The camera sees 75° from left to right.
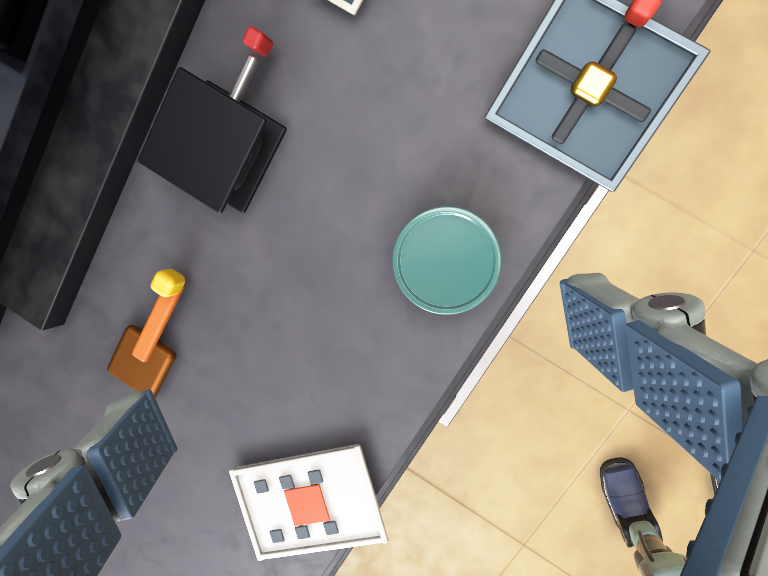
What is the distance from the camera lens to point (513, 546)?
1.312 meters

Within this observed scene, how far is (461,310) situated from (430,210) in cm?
8.9

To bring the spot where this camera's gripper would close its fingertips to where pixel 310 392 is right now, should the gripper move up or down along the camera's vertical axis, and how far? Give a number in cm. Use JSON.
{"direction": "down", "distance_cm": 7.8}

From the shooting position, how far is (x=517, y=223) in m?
0.440

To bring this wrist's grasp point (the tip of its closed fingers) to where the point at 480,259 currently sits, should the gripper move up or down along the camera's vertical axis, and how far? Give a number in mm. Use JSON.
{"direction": "up", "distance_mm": 50}

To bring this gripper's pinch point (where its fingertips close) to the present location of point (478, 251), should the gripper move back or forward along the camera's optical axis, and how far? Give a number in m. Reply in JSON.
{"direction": "forward", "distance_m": 0.251}

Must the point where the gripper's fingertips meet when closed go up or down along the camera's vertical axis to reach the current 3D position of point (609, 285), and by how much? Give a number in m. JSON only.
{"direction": "up", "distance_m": 0.027}

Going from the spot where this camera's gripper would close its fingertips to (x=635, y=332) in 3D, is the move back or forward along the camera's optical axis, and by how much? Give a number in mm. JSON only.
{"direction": "back", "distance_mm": 48}

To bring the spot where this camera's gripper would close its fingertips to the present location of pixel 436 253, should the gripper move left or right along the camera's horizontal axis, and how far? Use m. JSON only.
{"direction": "right", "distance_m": 0.052}

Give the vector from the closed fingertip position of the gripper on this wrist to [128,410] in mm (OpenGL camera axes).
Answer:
(-71, -11, 14)

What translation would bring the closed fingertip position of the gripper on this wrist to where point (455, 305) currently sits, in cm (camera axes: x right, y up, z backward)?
(6.9, 1.1, -26.1)

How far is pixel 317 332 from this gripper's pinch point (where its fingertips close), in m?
0.329

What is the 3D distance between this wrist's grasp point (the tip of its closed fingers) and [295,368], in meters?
0.347

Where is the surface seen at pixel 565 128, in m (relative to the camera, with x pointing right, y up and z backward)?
(0.147, 0.130, -0.407)

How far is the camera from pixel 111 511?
0.464 feet

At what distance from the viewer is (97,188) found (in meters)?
0.480

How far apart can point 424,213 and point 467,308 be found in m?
0.088

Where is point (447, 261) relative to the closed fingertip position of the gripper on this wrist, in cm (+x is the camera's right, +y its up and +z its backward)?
(6.1, 4.9, -25.7)

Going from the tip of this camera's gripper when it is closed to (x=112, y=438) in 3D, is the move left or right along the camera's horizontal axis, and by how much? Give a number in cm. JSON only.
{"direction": "left", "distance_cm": 6.9}

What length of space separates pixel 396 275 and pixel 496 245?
8.8 cm
